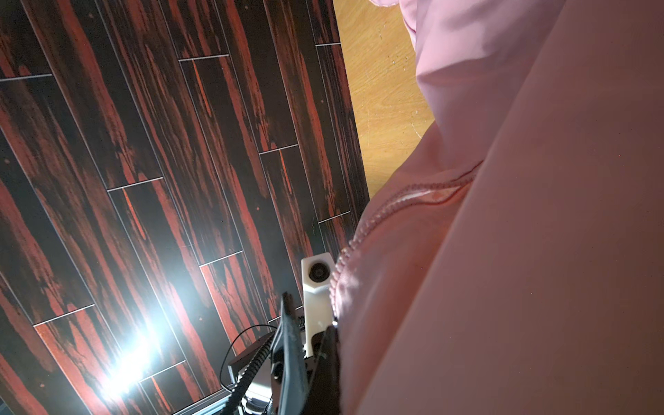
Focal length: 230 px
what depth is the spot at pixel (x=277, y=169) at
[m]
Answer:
Close to 0.649m.
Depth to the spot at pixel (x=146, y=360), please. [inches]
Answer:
Looks like 23.8in.
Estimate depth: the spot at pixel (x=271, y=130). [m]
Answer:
0.628m.
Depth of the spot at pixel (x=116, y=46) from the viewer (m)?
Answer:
0.491m.
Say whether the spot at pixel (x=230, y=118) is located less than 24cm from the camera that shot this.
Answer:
no
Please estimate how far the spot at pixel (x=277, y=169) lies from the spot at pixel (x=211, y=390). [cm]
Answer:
Straight line: 63.7cm.
